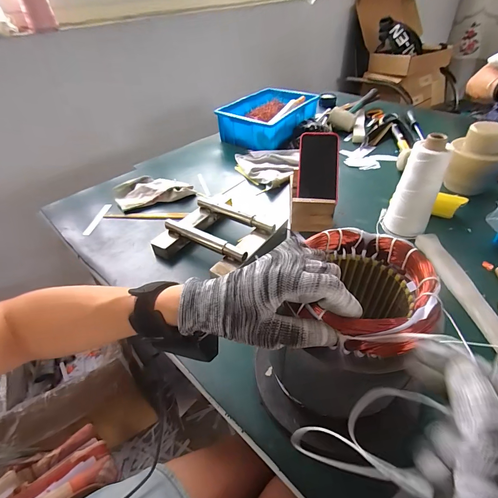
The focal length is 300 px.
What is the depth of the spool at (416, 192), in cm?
52.3
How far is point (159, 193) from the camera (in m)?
0.681
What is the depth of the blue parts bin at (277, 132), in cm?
91.2
